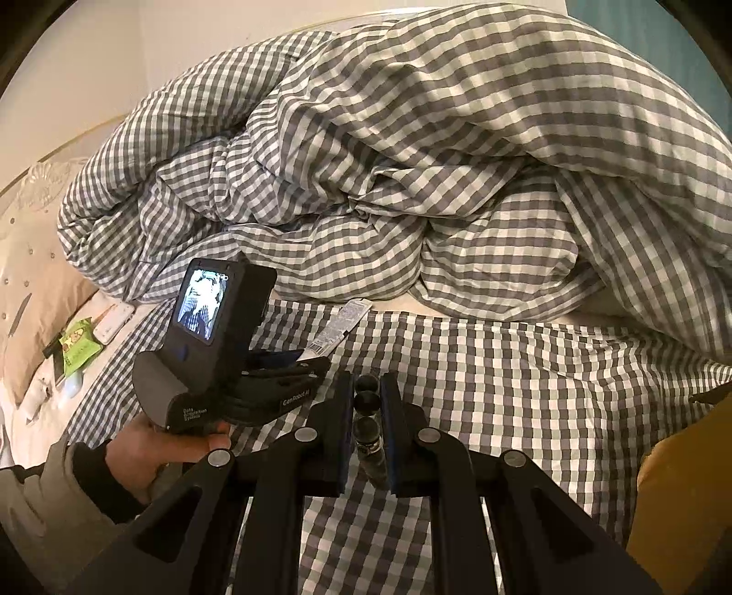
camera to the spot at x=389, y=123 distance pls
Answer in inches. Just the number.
8.4

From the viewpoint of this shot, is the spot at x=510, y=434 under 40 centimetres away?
yes

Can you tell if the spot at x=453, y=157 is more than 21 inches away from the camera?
no

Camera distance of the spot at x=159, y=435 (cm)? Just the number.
12.6

